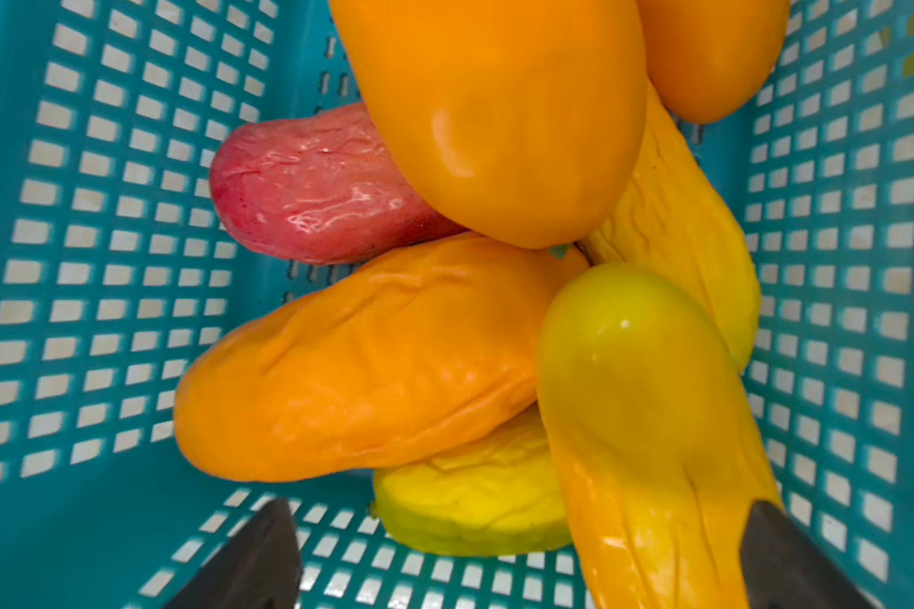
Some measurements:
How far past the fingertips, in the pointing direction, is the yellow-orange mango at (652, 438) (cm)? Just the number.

3.0

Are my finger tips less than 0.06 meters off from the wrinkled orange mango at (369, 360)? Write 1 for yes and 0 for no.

0

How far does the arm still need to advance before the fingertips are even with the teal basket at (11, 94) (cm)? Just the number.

7.8

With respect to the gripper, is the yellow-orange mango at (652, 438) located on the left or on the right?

right

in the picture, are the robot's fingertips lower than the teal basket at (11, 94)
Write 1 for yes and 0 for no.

1

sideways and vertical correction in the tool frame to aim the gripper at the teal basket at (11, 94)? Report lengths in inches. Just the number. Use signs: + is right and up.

(-5.3, 2.1)

